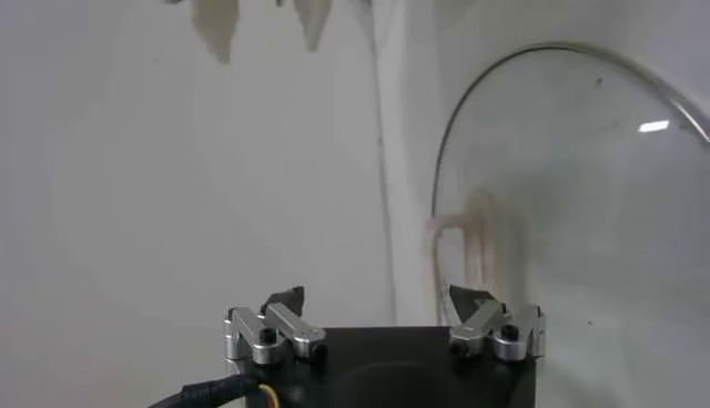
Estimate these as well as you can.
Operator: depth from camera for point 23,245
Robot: The camera is 50.8 cm from point 23,245.
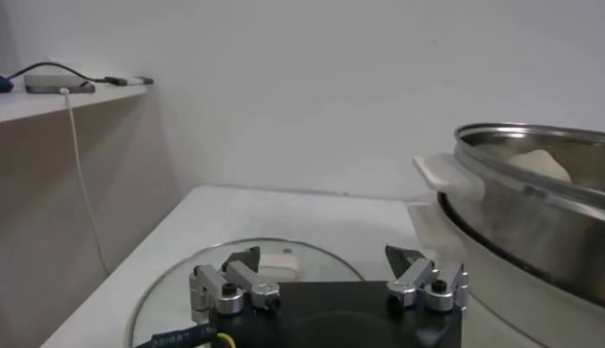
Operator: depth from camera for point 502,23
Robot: The camera is 56.8 cm from point 502,23.
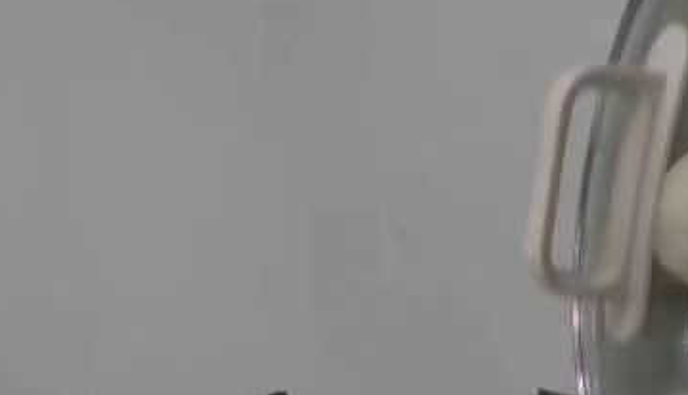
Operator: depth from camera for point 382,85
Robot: The camera is 60.4 cm from point 382,85.
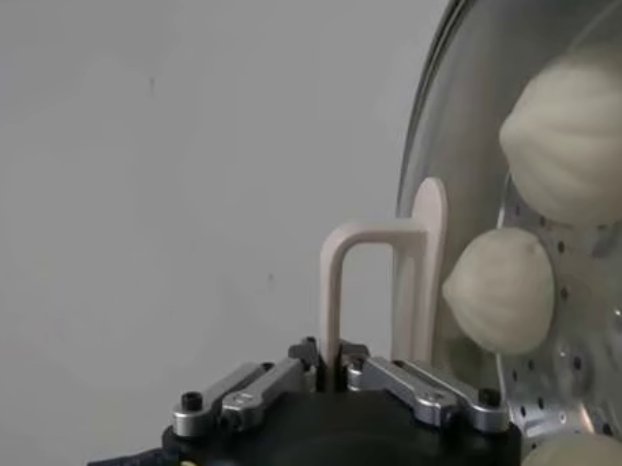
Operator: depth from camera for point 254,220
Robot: The camera is 54.0 cm from point 254,220.
